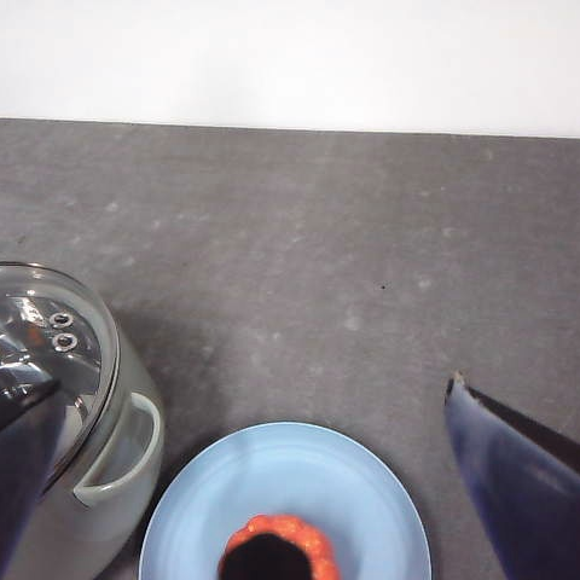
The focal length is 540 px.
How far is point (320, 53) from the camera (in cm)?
70.2
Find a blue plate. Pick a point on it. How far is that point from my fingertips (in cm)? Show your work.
Where the fingertips would meet: at (256, 393), depth ≈ 13.4 cm
Blue plate: at (302, 470), depth ≈ 43.4 cm
Ahead = object depth − fingertip depth = 43.4 − 13.4 = 30.0 cm
Right of the fingertips ≈ 3.6 cm
Down from the fingertips ≈ 11.9 cm
Straight-line distance = √(ahead² + right² + down²) = √(30.0² + 3.6² + 11.9²) = 32.5 cm
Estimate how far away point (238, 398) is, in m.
0.492
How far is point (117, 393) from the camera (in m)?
0.358
